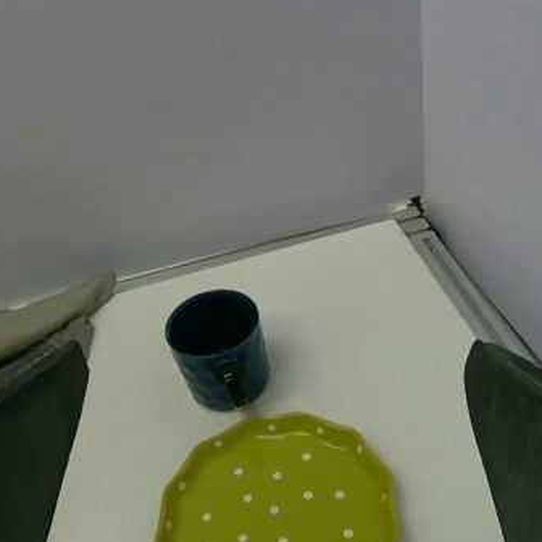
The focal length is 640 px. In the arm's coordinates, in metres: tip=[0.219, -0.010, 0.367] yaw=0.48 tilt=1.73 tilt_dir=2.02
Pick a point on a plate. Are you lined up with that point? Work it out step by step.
Plate: at (276, 510)
Going straight down, the gripper lands: below the picture
Gap right in the picture ≈ -0.058 m
Gap up in the picture ≈ 0.169 m
Picture right, in the arm's axes = (cos(yaw), sin(yaw)) = (cos(0.48), sin(0.48)) = (0.887, 0.462)
Picture up, in the arm's axes = (-sin(yaw), cos(yaw)) = (-0.462, 0.887)
Move = gap right × picture right + gap up × picture up = -0.058 × (0.887, 0.462) + 0.169 × (-0.462, 0.887) = (-0.130, 0.123) m
Goal = tip + move = (0.219, -0.010) + (-0.130, 0.123) = (0.089, 0.113) m
Length of the move = √((-0.130)² + 0.123²) = 0.179 m
Lined up (within 0.02 m)? 0.179 ≥ 0.02, so no
